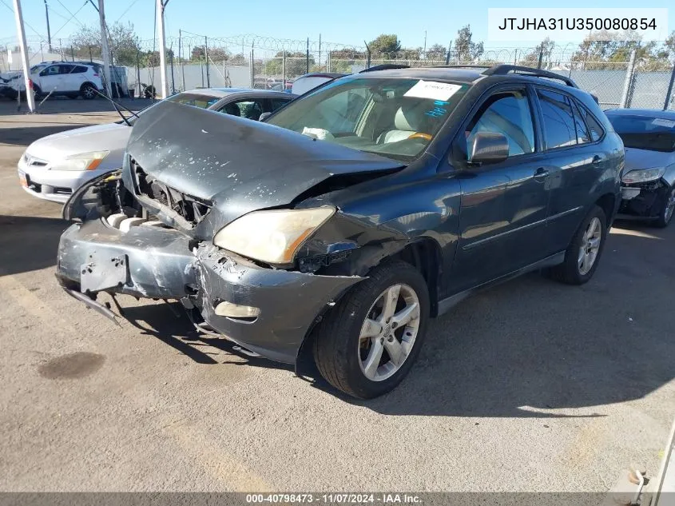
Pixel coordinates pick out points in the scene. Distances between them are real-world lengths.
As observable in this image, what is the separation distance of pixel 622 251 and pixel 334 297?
16.5 ft

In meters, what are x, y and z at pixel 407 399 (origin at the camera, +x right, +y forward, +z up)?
(0.40, 3.13, -0.83)

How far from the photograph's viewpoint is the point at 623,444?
9.39ft

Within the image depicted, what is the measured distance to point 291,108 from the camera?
14.4ft

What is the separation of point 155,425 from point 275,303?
91cm

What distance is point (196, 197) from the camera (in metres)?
2.85

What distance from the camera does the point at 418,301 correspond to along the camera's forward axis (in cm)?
319

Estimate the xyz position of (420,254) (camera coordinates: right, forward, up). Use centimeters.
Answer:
(49, 329, -1)

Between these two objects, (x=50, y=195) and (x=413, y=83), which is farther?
(x=50, y=195)

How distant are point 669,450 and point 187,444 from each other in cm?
204

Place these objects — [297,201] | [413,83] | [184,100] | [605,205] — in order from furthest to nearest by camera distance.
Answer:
[184,100] → [605,205] → [413,83] → [297,201]

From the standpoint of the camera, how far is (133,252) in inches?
116

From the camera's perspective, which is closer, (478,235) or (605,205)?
(478,235)

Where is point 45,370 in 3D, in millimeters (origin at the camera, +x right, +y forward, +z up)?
(-1682, 3197, -677)

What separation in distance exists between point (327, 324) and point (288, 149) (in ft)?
3.10

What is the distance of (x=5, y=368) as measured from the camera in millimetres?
3189

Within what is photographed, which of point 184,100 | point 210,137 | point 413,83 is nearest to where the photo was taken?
point 210,137

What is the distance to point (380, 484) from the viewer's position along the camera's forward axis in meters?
2.48

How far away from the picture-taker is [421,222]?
3.04 m

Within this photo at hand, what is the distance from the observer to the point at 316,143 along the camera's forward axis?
311 cm

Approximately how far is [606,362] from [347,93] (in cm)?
263

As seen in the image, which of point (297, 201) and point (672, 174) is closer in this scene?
point (297, 201)

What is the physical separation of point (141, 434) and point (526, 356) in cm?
245
